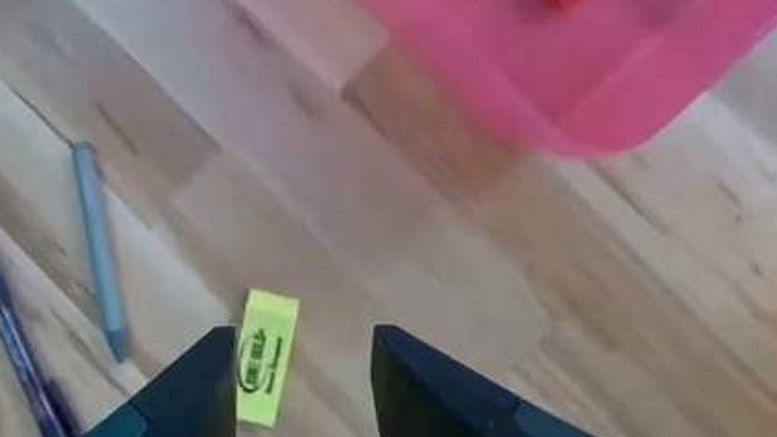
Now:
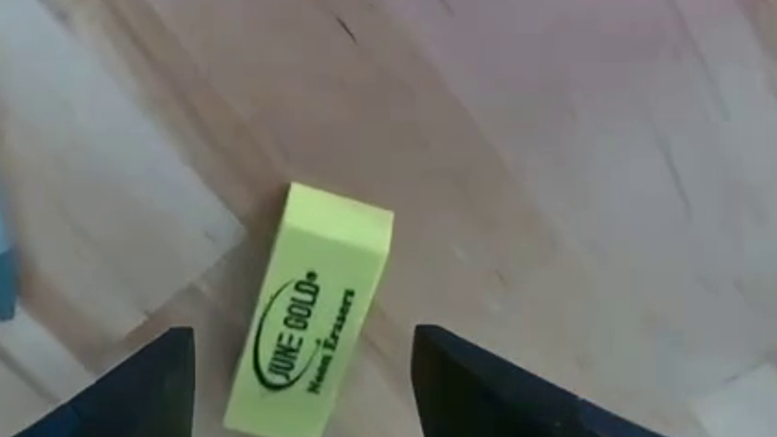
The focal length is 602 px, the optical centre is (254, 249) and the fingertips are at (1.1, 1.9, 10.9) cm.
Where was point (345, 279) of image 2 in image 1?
[277, 331]
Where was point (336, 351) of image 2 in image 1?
[276, 369]
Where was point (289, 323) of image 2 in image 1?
[253, 356]
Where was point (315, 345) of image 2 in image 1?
[267, 367]
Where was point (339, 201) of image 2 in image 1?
[273, 296]
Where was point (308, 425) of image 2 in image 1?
[268, 412]
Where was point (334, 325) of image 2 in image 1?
[274, 356]
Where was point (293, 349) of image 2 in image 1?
[256, 369]
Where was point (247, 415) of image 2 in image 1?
[236, 407]
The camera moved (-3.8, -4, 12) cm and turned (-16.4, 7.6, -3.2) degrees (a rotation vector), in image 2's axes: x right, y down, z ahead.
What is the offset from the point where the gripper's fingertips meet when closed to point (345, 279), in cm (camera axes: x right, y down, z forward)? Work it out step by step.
Match in image 1: (277, 331)
Lens distortion: small
With the camera's turn undone = (277, 331) rotated by (16.4, -7.6, 3.2) degrees = (197, 156)
Disparity in x = 197 − 345 = -148 px
Pixels from centre = 197 − 254 = -57 px
Depth = (focal length × move right − pixels from centre × move ahead) / disparity = (602 × (-3.8) − (-57) × 12) / (-148) = (-2287.6 − (-684)) / (-148) = -1603.6 / (-148) = 10.8 cm
Right of the camera = (x − centre x) × depth / focal length = (345 − 254) × 10.8 / 602 = 1.6 cm
Down from the camera = (y − centre y) × depth / focal length = (279 − 249) × 10.8 / 602 = 0.5 cm
From the fingertips = (right, down, depth) − fingertips = (1.6, 0.5, 10.8) − (1.1, 1.9, 10.9) = (0.5, -1.4, -0.1) cm
Would the fingertips close on that exact spot? maybe
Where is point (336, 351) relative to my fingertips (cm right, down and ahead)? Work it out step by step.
Match in image 1: (276, 369)
Lens distortion: small
With the camera's turn undone = (276, 369) rotated by (16.4, -7.6, 3.2) degrees = (194, 194)
Disparity in y = 194 − 351 = -157 px
Pixels from centre = 194 − 249 = -55 px
Depth = (focal length × move down − pixels from centre × move ahead) / disparity = (602 × (-4) − (-55) × 12) / (-157) = (-2408 − (-660)) / (-157) = -1748 / (-157) = 11.1 cm
Right of the camera = (x − centre x) × depth / focal length = (336 − 254) × 11.1 / 602 = 1.5 cm
Down from the camera = (y − centre y) × depth / focal length = (351 − 249) × 11.1 / 602 = 1.9 cm
From the fingertips = (right, down, depth) − fingertips = (1.5, 1.9, 11.1) − (1.1, 1.9, 10.9) = (0.4, 0.0, 0.2) cm
Would the fingertips close on that exact spot? yes
